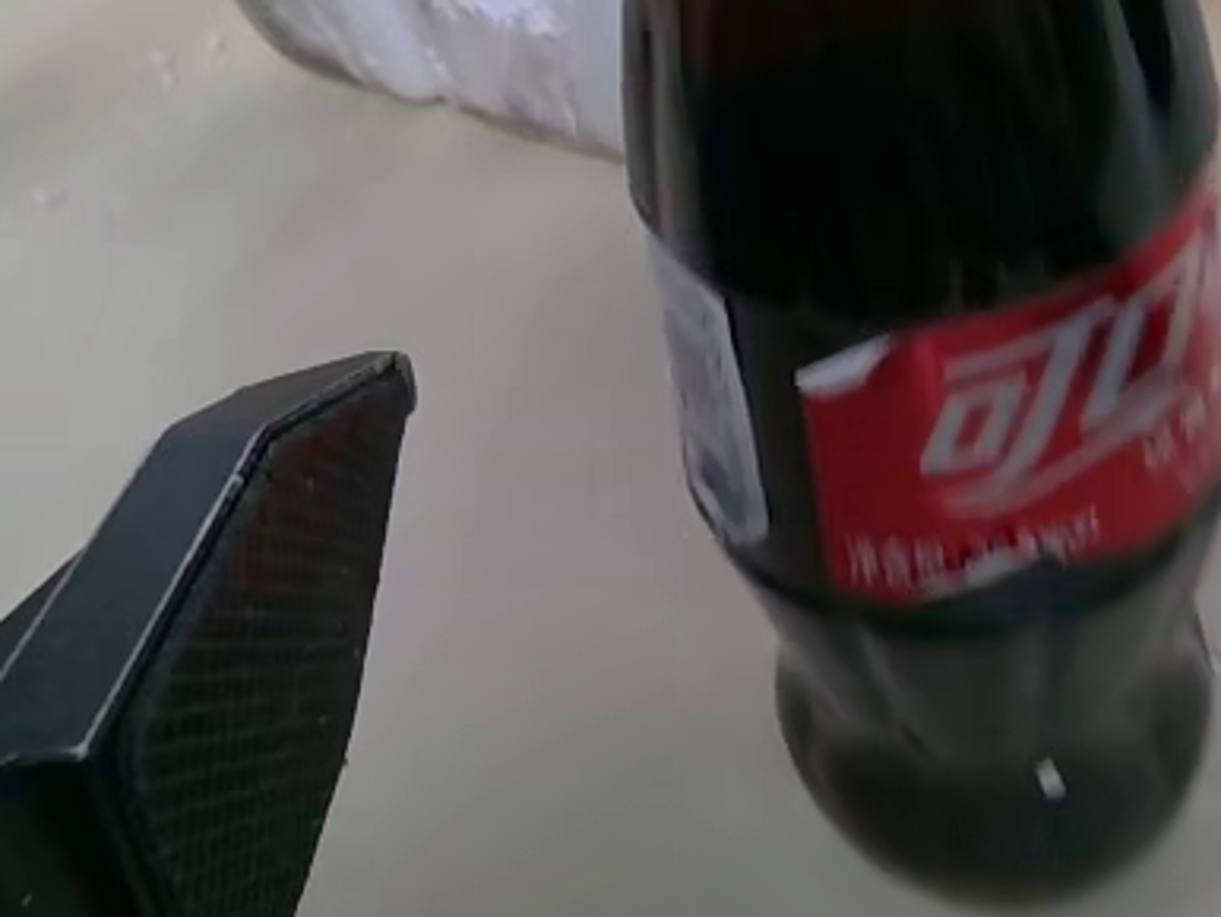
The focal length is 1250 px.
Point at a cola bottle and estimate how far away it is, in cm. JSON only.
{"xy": [918, 83], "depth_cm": 8.4}
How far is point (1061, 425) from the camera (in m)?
0.10
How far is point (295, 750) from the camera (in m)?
0.07
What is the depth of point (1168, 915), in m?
0.15
